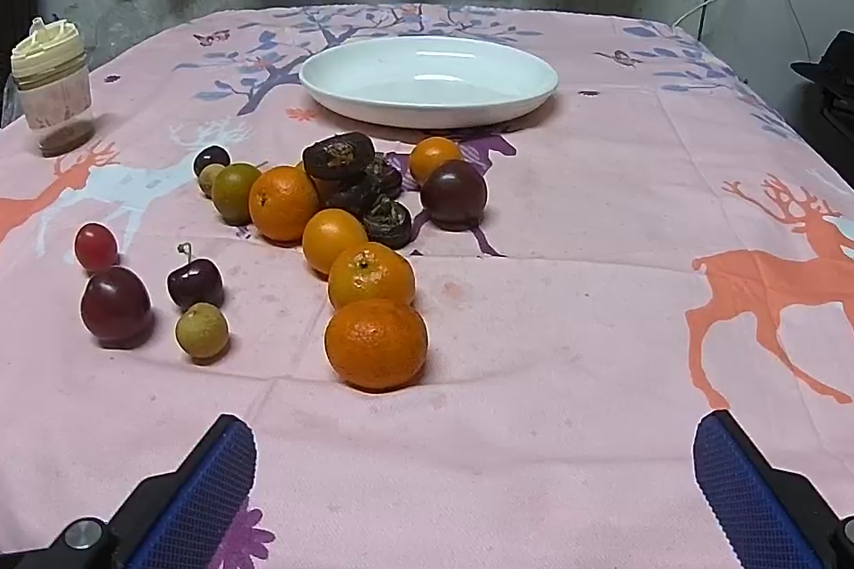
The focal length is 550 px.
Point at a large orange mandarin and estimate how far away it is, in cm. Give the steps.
Pixel: (377, 342)
Edges: (324, 344), (427, 344)
Span in the image = 427 - 324 = 103 px
Real span: about 4.3 cm
Depth = focal length * real span / span in the image = 550 * 4.3 / 103 = 23.0 cm
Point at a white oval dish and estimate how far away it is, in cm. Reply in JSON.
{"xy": [396, 82], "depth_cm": 56.4}
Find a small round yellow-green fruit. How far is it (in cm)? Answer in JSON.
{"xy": [204, 334], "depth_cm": 23.0}
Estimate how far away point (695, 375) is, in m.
0.244
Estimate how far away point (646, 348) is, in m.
0.258
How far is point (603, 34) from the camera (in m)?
0.800
